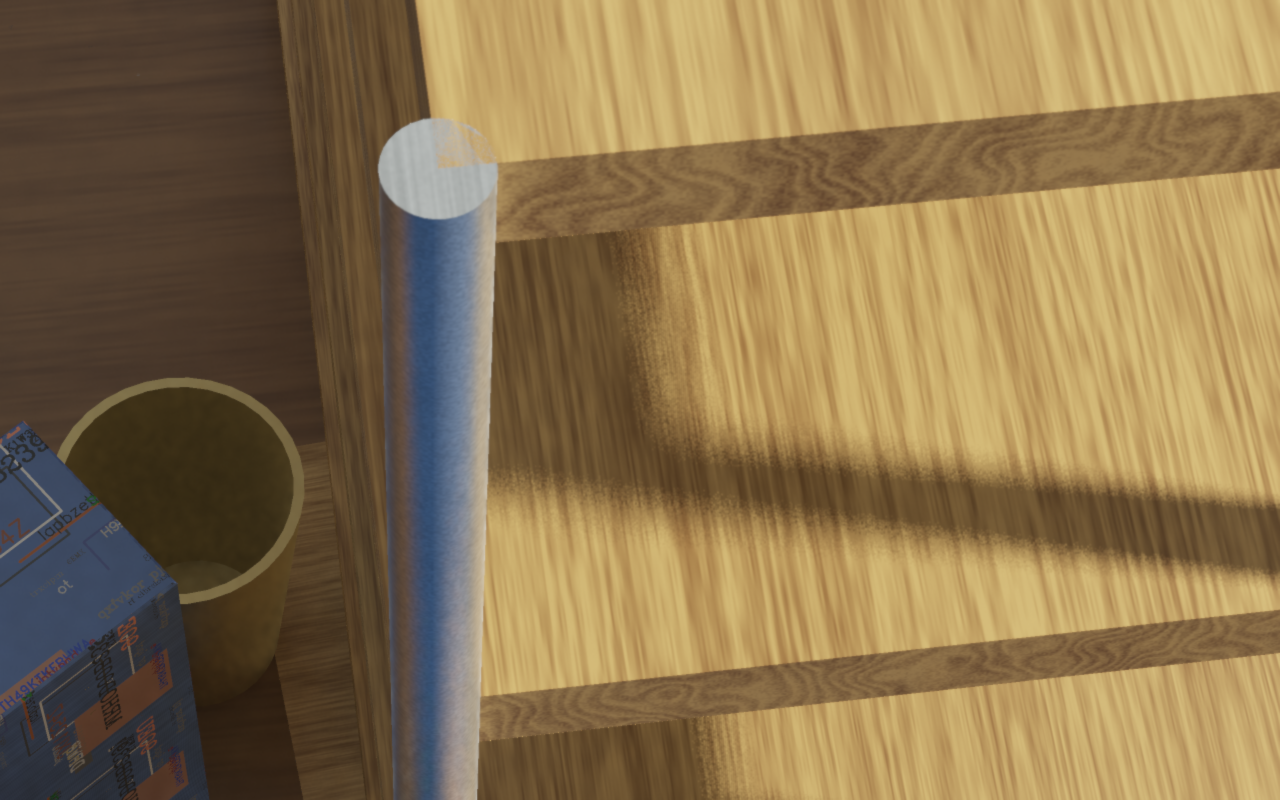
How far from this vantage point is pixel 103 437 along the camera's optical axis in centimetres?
97.8

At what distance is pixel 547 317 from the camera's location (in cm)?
55.8

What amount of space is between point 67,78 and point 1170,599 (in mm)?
665

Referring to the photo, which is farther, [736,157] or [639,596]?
[639,596]

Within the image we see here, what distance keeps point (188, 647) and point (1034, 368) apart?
1.532 ft

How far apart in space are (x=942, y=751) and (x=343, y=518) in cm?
38.5

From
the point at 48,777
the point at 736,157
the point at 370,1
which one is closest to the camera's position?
the point at 736,157

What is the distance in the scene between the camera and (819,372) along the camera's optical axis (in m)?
0.56

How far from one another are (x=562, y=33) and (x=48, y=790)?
52.6 cm

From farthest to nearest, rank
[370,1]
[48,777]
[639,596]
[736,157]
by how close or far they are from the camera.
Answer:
[48,777] → [370,1] → [639,596] → [736,157]

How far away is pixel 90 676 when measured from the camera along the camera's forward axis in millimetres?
857

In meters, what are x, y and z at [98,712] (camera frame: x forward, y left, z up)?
(0.876, 0.136, -0.079)

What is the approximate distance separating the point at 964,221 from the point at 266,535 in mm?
478

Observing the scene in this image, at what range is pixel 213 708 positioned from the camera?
3.385ft

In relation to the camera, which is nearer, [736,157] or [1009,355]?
[736,157]

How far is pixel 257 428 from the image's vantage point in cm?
97.8

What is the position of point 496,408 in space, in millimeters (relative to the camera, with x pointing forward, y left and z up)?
(550, 23, -1)

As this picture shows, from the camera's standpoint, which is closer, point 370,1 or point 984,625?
point 984,625

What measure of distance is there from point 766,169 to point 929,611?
0.491 feet

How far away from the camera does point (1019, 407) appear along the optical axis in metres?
0.56

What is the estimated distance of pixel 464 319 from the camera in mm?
412

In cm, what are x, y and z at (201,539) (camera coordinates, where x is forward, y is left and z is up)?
(103.9, 13.1, -4.2)

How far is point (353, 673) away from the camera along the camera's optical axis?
102.0 centimetres
